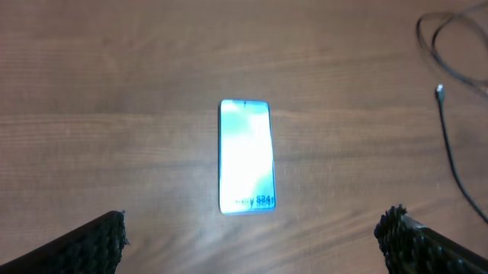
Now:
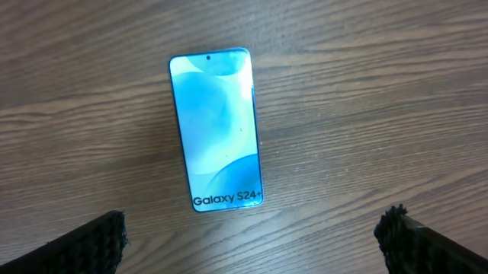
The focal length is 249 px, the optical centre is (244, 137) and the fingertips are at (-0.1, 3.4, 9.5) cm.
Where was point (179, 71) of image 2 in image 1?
[226, 107]
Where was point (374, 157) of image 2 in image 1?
[350, 185]
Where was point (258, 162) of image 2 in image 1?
[273, 175]
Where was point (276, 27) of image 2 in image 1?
[283, 95]
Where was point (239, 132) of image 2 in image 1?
[261, 152]
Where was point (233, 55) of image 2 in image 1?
[259, 104]
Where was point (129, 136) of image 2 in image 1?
[181, 145]
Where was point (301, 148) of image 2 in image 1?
[301, 171]
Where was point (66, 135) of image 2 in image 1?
[136, 138]
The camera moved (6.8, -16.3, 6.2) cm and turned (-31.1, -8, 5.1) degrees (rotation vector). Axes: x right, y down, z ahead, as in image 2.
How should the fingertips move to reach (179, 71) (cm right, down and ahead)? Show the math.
Match in image 1: (226, 107)
Lens distortion: small
Corrected for the turn = (226, 107) rotated by (31.1, 8, -5.1) degrees = (251, -57)
Shift in y = -57 - 71 = -128 px
Pixels from centre = -57 - 137 = -194 px
Depth = (focal length × move down - pixels from centre × move ahead) / shift = (249 × (-16.3) - (-194) × 6.2) / (-128) = (-4058.7 - (-1202.8)) / (-128) = -2855.9 / (-128) = 22.3 cm
Right of the camera = (x - centre x) × depth / focal length = (179 - 244) × 22.3 / 249 = -5.8 cm
Down from the camera = (y - centre y) × depth / focal length = (71 - 137) × 22.3 / 249 = -5.9 cm
From the fingertips = (right, down, depth) - fingertips = (-5.8, -5.9, 22.3) - (-0.1, 3.4, 9.5) = (-5.7, -9.3, 12.8) cm
Between the fingers? no
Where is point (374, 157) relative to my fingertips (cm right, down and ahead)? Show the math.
Match in image 1: (350, 185)
Lens distortion: small
Corrected for the turn = (350, 185) rotated by (31.1, 8, -5.1) degrees = (400, 30)
Shift in y = 30 - 157 = -127 px
Pixels from centre = 30 - 137 = -107 px
Depth = (focal length × move down - pixels from centre × move ahead) / shift = (249 × (-16.3) - (-107) × 6.2) / (-127) = (-4058.7 - (-663.4)) / (-127) = -3395.3 / (-127) = 26.7 cm
Right of the camera = (x - centre x) × depth / focal length = (374 - 244) × 26.7 / 249 = 13.9 cm
Down from the camera = (y - centre y) × depth / focal length = (157 - 137) × 26.7 / 249 = 2.1 cm
From the fingertips = (right, down, depth) - fingertips = (13.9, 2.1, 26.7) - (-0.1, 3.4, 9.5) = (14.0, -1.3, 17.2) cm
Between the fingers? no
